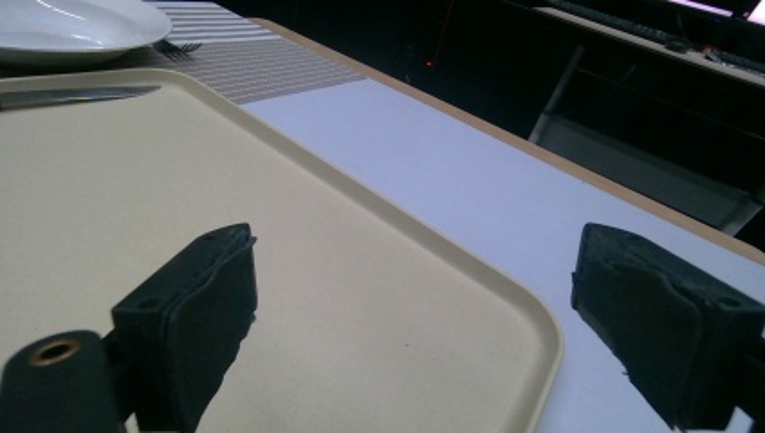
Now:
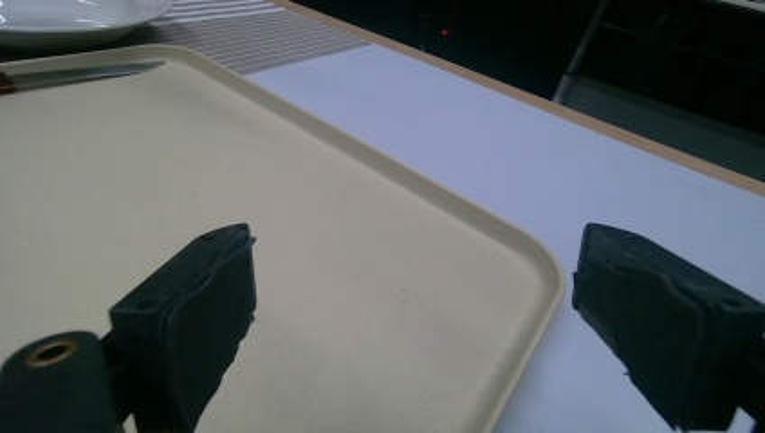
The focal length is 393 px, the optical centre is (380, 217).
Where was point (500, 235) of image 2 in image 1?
[499, 287]
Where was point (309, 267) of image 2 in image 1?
[311, 318]
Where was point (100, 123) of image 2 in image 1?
[92, 150]
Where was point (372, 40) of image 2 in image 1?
[366, 74]
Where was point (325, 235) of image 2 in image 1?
[327, 282]
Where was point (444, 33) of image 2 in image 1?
[429, 64]
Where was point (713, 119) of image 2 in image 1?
[677, 165]
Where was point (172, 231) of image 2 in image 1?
hidden
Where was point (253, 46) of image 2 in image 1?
[250, 74]
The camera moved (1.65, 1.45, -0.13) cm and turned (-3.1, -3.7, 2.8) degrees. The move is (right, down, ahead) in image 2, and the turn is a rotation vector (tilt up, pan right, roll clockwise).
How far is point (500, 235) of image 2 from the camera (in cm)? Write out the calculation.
Match in image 1: (499, 287)
Lens distortion: small
Corrected for the turn = (499, 287) rotated by (3.1, 3.7, -2.8) degrees = (529, 260)
Parallax in x = 529 - 500 = 29 px
Pixels from centre = 529 - 380 = 149 px
Depth = (focal length * move right - pixels from centre * move ahead) / parallax = (393 * 1.65 - 149 * (-0.13)) / 29 = (648.45 - (-19.37)) / 29 = 667.82 / 29 = 23.0 cm
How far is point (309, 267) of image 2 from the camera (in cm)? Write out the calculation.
Match in image 1: (311, 318)
Lens distortion: small
Corrected for the turn = (311, 318) rotated by (3.1, 3.7, -2.8) degrees = (342, 297)
Parallax in x = 342 - 309 = 33 px
Pixels from centre = 342 - 380 = -38 px
Depth = (focal length * move right - pixels from centre * move ahead) / parallax = (393 * 1.65 - (-38) * (-0.13)) / 33 = (648.45 - 4.94) / 33 = 643.51 / 33 = 19.5 cm
